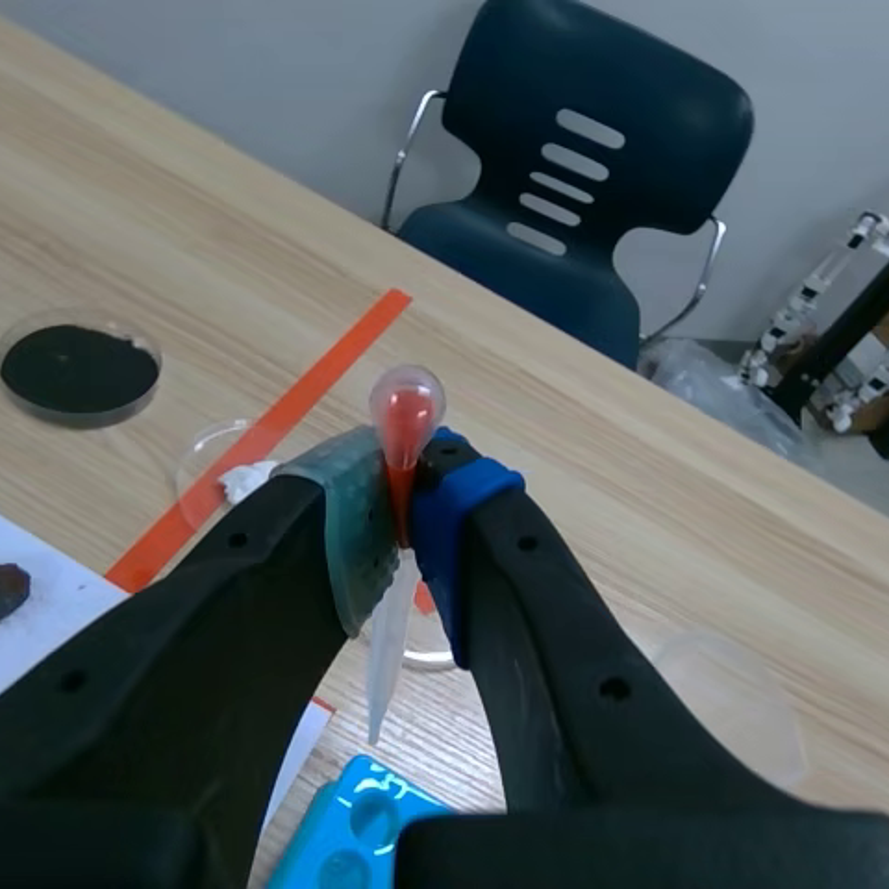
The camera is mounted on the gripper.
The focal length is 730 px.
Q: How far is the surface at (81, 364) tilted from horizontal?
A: 1°
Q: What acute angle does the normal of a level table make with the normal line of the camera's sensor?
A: 44°
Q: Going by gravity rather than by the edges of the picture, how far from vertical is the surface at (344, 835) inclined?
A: 85°
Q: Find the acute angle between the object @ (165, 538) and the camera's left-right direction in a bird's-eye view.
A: 65°
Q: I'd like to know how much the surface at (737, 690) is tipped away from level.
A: 7°
